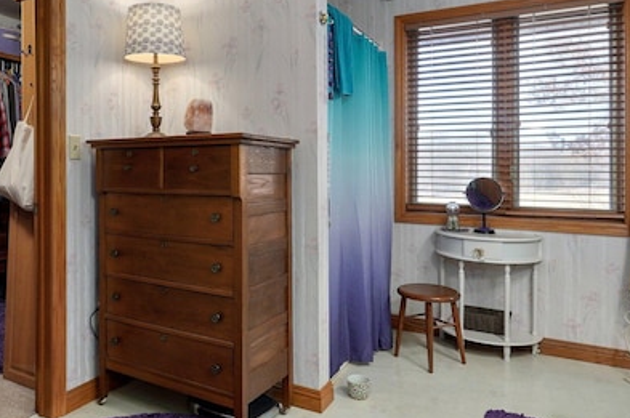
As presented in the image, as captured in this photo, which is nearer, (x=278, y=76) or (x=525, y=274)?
(x=278, y=76)

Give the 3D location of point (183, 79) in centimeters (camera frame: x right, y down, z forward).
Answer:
(-69, -68, 268)

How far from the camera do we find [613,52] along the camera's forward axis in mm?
3174

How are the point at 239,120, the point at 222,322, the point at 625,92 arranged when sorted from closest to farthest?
1. the point at 222,322
2. the point at 239,120
3. the point at 625,92

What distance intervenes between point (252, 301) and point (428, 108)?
81.1 inches

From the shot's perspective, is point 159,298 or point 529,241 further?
point 529,241

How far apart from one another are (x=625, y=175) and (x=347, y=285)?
1676mm

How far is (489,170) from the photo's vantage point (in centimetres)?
349

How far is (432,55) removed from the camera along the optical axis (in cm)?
357

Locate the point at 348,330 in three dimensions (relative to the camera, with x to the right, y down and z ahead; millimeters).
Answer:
(170, 654, 2997)

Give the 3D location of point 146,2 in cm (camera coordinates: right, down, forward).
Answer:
(-82, -101, 245)

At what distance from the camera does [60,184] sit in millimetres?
2201

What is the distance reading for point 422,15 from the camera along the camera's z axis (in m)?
3.49

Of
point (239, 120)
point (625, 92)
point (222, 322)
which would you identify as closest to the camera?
point (222, 322)

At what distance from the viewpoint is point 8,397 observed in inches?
96.1

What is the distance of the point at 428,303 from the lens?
9.83 ft

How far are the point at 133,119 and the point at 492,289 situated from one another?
238 cm

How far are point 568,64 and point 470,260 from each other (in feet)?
4.23

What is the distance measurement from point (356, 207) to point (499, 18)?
155 cm

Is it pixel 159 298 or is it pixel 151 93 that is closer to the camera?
pixel 159 298

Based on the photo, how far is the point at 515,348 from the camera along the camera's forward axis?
3390 mm

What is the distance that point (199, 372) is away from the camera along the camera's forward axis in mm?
2165

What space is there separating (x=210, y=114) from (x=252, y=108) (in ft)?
0.80
